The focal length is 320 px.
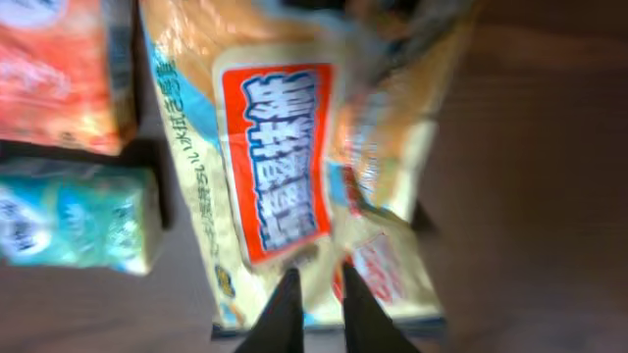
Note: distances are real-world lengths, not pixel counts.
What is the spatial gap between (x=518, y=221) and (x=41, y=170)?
0.844 feet

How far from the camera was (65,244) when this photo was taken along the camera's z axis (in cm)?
15.3

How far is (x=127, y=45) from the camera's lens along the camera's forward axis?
13.1cm

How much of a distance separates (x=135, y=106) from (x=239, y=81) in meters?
0.068

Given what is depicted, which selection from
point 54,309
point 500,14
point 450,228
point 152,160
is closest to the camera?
point 500,14

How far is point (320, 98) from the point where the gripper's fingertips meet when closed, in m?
0.073

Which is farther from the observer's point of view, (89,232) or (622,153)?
(622,153)

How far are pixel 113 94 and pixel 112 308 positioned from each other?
0.163m

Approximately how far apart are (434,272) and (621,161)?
120 mm

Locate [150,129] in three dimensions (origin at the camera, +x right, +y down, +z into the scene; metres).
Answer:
(-0.081, -0.023, 0.159)

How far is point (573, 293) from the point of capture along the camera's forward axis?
0.221 m

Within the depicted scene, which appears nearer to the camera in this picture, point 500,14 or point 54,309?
point 500,14

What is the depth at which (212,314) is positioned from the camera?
0.728 feet

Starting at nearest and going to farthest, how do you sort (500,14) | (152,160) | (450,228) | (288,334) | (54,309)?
(288,334) < (500,14) < (152,160) < (450,228) < (54,309)

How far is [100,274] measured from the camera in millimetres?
203

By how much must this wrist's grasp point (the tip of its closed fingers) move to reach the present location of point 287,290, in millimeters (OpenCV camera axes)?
(-5, -7, -18)

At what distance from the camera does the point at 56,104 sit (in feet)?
0.405

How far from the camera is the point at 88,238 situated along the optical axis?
151mm

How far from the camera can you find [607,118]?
0.162 m

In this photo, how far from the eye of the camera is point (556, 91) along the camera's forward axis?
0.155 metres

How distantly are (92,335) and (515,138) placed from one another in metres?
0.306

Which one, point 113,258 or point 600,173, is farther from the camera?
point 600,173

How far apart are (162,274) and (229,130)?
0.128 metres

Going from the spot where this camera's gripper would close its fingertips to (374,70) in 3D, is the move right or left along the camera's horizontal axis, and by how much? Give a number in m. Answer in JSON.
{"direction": "right", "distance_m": 0.028}

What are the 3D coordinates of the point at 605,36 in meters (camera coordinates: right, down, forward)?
(0.134, -0.063, 0.144)

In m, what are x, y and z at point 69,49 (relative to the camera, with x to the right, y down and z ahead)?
(-0.089, -0.046, 0.115)

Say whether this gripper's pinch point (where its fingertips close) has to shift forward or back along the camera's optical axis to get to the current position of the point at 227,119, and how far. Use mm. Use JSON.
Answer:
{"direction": "forward", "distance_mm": 30}
